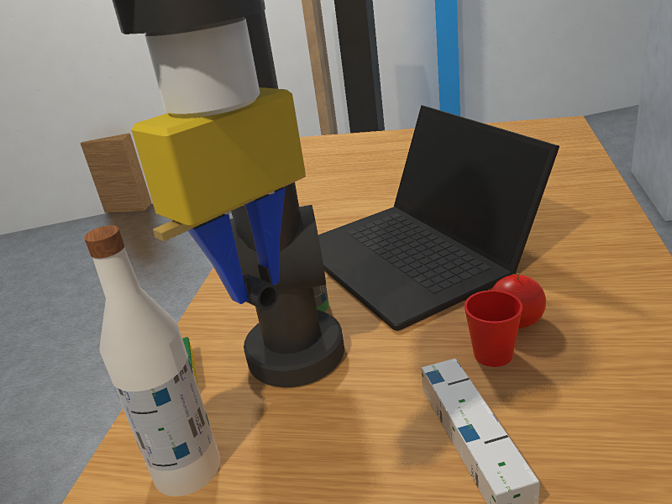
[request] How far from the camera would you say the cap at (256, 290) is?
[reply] around 39.2cm
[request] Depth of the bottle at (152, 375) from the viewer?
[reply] around 56.2cm
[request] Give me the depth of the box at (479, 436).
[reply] around 61.1cm
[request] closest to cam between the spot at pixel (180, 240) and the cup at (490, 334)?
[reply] the cup at (490, 334)
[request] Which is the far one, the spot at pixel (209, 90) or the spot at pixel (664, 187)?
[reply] the spot at pixel (664, 187)
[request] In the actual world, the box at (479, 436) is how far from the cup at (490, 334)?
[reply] around 14.5cm
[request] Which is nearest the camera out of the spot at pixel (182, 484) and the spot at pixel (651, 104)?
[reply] the spot at pixel (182, 484)
